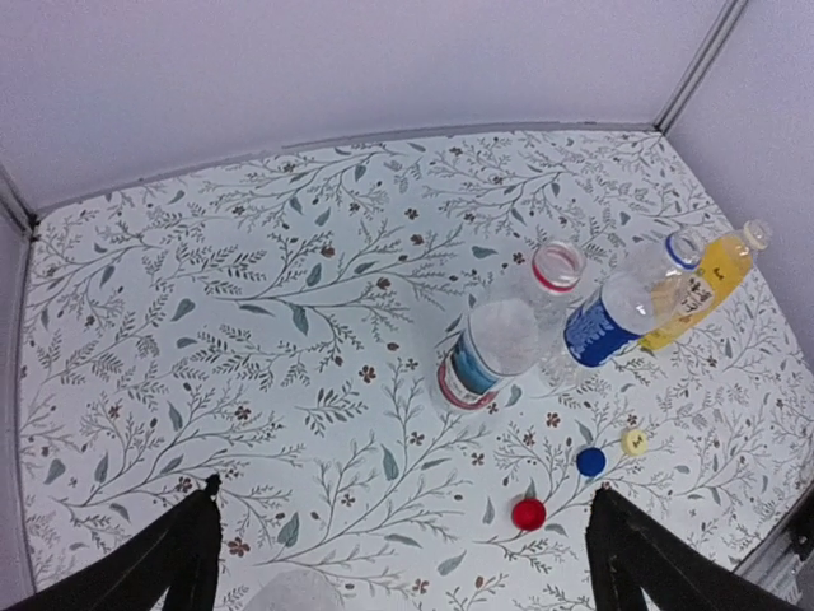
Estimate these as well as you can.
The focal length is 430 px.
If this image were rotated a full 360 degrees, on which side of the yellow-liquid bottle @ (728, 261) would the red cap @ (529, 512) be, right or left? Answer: left
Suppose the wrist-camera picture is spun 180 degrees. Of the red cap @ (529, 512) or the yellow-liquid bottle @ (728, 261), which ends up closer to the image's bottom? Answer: the yellow-liquid bottle
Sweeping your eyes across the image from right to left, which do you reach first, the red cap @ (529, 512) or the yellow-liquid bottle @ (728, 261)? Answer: the yellow-liquid bottle
